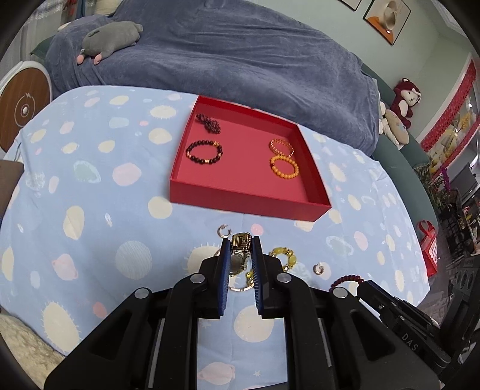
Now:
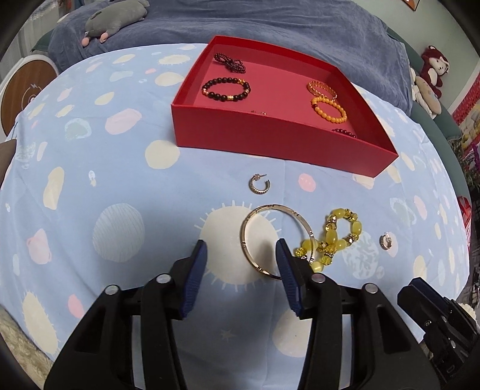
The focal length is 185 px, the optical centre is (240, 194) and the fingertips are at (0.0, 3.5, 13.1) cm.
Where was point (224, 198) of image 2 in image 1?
[202, 240]
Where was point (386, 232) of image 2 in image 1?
[319, 263]
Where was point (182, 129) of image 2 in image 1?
[175, 193]
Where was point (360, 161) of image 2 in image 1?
[299, 213]
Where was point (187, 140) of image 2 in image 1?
[178, 199]
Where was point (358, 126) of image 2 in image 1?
[306, 179]
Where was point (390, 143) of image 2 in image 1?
[327, 197]
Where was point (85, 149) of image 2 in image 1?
[97, 194]
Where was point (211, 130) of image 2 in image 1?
[194, 196]
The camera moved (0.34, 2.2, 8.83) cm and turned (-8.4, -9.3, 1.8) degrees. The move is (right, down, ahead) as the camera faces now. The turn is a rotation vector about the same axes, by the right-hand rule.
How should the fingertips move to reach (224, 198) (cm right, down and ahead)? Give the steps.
In image 1: (202, 240)
Lens distortion: too large to triangulate
Estimated depth ≈ 14.7 cm
Right of the camera = (x - centre x) × depth / focal length = (224 - 240) × 14.7 / 185 = -1.3 cm
Down from the camera = (y - centre y) × depth / focal length = (198 - 194) × 14.7 / 185 = 0.3 cm
Offset = (right, down, depth) - fingertips = (-1.3, 0.3, 14.7) - (0.0, 3.5, 13.1) = (-1.3, -3.2, 1.6) cm
Would the fingertips close on that exact spot? no
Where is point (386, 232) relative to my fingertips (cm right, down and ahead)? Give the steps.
In image 1: (319, 263)
Lens distortion: too large to triangulate
Estimated depth ≈ 15.9 cm
Right of the camera ≈ 16.7 cm
Down from the camera ≈ 4.3 cm
Offset = (right, down, depth) - fingertips = (16.7, 4.3, 15.9) - (0.0, 3.5, 13.1) = (16.7, 0.8, 2.8) cm
Would the fingertips close on that exact spot? no
